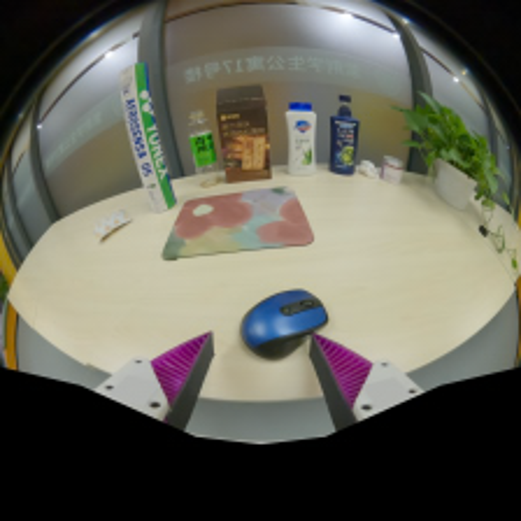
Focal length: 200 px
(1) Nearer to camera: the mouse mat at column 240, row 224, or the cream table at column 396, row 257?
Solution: the cream table
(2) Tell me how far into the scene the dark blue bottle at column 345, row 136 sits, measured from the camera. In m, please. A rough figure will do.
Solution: 0.42 m
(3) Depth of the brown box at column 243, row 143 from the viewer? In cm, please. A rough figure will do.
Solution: 43 cm
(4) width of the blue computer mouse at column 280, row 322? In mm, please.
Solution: 56 mm
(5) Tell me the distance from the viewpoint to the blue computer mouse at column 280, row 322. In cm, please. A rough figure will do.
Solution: 18 cm
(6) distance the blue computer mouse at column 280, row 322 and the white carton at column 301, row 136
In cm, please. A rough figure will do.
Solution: 44 cm
